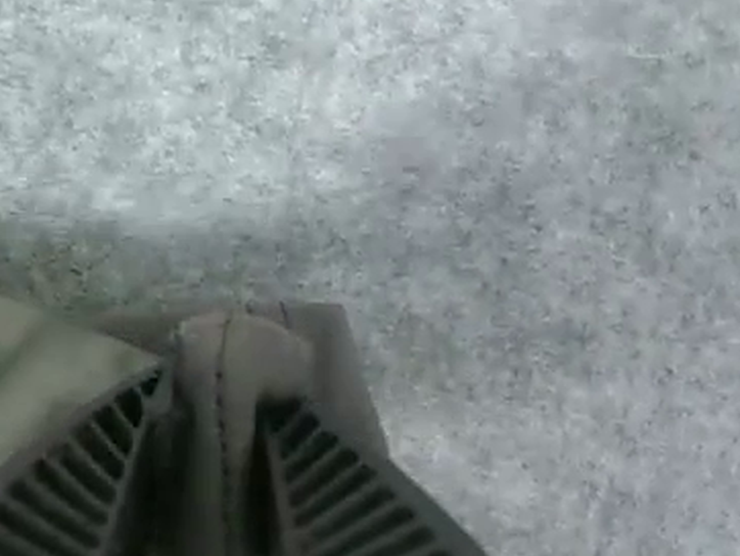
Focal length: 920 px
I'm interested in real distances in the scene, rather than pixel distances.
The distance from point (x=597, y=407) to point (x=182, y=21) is 12 cm.
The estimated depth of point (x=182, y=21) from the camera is 19 cm.
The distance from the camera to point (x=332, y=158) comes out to 19 cm.
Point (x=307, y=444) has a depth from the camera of 11 cm.
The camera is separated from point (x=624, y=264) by 21 cm.
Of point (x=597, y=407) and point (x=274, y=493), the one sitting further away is point (x=597, y=407).
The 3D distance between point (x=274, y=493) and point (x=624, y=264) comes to 12 cm.
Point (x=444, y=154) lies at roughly 20 cm from the camera.
